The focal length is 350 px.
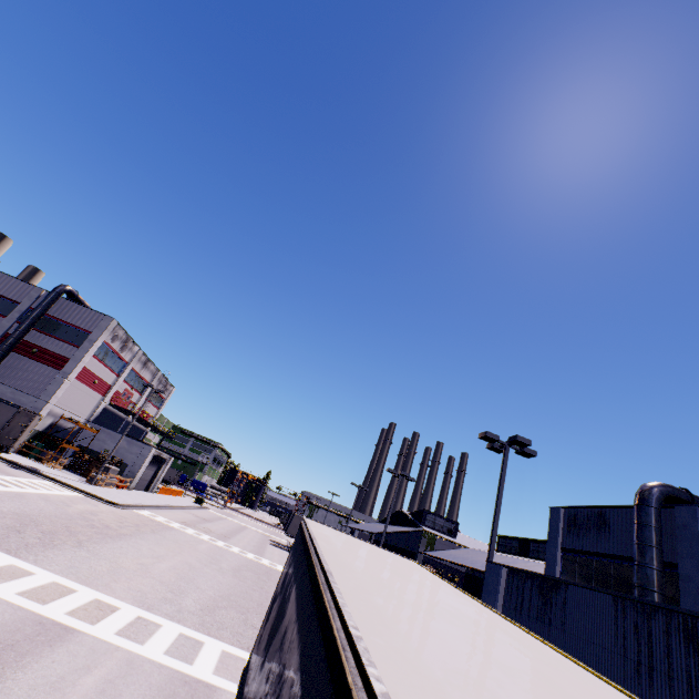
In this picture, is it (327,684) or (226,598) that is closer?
(327,684)

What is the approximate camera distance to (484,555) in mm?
37013

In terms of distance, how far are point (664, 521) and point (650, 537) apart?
151 centimetres

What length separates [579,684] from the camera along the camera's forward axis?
2627 mm

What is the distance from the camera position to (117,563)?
14883 mm

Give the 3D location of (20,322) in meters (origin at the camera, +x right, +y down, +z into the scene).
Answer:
(-33.65, -2.68, 36.10)

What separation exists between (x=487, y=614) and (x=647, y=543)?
16.3 m

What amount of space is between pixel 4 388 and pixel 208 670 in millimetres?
37896

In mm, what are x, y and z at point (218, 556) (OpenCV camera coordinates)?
(-9163, 14543, 24763)

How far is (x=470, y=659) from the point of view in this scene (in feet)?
6.87

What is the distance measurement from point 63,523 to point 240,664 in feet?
42.4

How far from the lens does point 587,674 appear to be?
3134 mm

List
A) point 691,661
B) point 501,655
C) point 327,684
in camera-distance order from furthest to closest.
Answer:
point 691,661
point 501,655
point 327,684

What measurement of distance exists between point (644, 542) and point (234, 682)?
16785 millimetres

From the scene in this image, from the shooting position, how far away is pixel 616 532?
18.0 metres

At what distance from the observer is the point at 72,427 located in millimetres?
35783

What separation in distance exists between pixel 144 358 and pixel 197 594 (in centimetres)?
3937

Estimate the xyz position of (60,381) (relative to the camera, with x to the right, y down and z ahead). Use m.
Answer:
(-28.12, 3.16, 34.33)

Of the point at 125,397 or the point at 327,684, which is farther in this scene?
the point at 125,397

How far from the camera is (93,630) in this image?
9.04m

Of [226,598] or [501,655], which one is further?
[226,598]

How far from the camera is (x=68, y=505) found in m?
21.5

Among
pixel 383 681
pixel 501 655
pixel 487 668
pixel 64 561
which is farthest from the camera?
pixel 64 561
